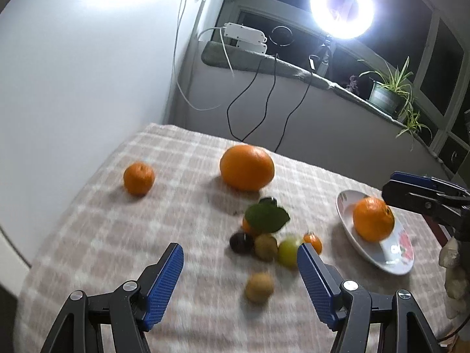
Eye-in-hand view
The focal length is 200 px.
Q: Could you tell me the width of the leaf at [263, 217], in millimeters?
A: Close to 31 millimeters.
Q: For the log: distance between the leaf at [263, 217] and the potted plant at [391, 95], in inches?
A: About 32.0 inches, straight-line.
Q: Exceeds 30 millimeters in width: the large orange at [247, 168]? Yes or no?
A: Yes
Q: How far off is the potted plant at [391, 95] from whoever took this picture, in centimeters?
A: 56.7 centimeters, roughly.
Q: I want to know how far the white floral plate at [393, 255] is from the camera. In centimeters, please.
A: Close to 24.8 centimeters.
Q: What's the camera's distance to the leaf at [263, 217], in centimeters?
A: Maybe 20.5 centimeters.
